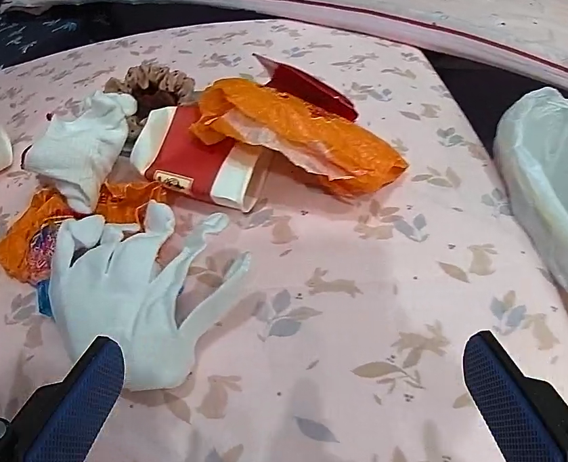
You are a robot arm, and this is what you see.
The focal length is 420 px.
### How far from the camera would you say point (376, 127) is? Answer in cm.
That's 31.9 centimeters.

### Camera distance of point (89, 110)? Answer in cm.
Depth: 26.1 centimeters.

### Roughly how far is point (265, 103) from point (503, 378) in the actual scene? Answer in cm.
That's roughly 19.9 centimeters.

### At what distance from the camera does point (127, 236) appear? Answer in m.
Roughly 0.201 meters from the viewpoint.

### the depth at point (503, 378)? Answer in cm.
It's 8.5 centimeters away.

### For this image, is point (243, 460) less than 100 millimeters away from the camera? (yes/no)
no

